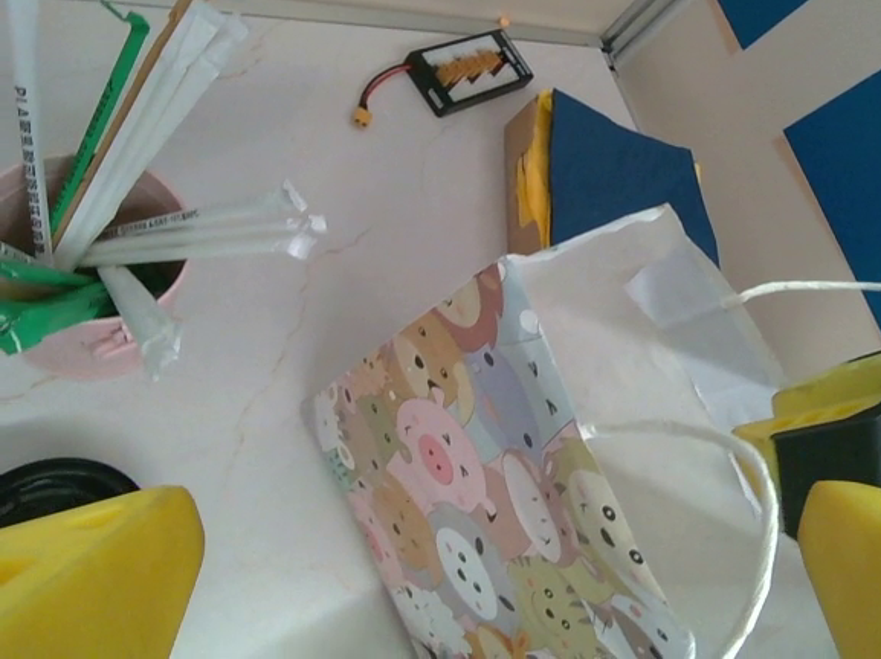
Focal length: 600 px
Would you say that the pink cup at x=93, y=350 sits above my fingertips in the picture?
Yes.

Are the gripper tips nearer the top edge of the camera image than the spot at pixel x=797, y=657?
Yes.

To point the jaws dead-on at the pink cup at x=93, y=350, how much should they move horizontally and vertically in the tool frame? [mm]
Go 209mm left and 90mm down.

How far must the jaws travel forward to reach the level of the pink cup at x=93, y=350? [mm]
196mm ahead.

